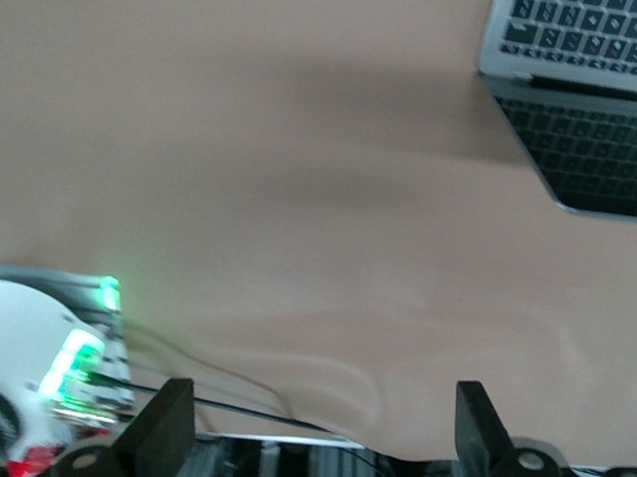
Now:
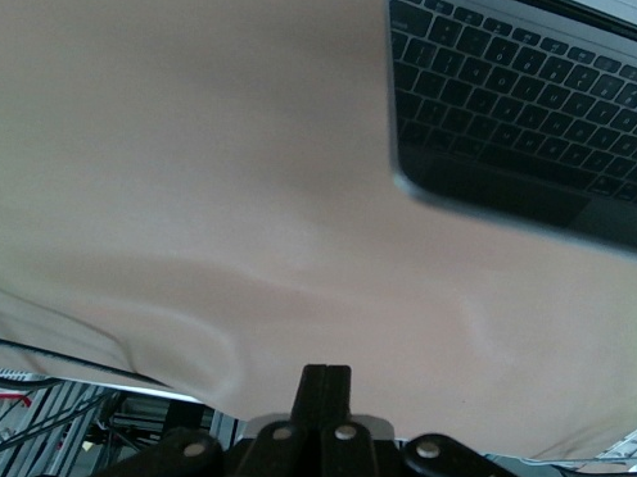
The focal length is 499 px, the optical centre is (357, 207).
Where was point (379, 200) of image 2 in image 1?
[484, 243]
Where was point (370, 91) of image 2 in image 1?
[473, 166]
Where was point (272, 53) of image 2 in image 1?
[405, 150]
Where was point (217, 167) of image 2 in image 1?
[365, 235]
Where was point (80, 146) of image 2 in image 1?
[268, 234]
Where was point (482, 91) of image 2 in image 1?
[552, 154]
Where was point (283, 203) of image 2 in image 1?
[412, 256]
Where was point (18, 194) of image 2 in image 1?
[219, 276]
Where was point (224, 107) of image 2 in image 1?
[371, 191]
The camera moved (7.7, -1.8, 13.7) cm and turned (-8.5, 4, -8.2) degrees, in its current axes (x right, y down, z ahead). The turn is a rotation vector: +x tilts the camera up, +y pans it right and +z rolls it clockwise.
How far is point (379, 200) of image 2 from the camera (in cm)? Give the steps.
In image 1: (484, 243)
Lens distortion: small
Corrected for the turn = (484, 243) rotated by (8.5, -4, 8.2) degrees = (446, 184)
Shift in x = 446 - 379 = 67 px
Pixels from centre = 446 - 357 = 89 px
Depth = (focal length * move right - pixels from centre * move ahead) / shift = (499 * 7.7 - 89 * 13.7) / 67 = (3842.3 - 1219.3) / 67 = 2623 / 67 = 39.1 cm
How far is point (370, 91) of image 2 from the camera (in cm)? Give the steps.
In image 1: (473, 166)
Lens distortion: small
Corrected for the turn = (473, 166) rotated by (8.5, -4, 8.2) degrees = (449, 106)
Shift in x = 449 - 370 = 79 px
Pixels from centre = 449 - 357 = 92 px
Depth = (focal length * move right - pixels from centre * move ahead) / shift = (499 * 7.7 - 92 * 13.7) / 79 = (3842.3 - 1260.4) / 79 = 2581.9 / 79 = 32.7 cm
